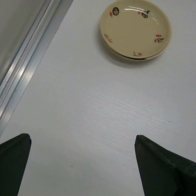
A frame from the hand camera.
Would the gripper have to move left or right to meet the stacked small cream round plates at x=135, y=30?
Confirmed: right.

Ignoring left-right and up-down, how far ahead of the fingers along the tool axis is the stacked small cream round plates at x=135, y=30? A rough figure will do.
Estimated 34 cm.

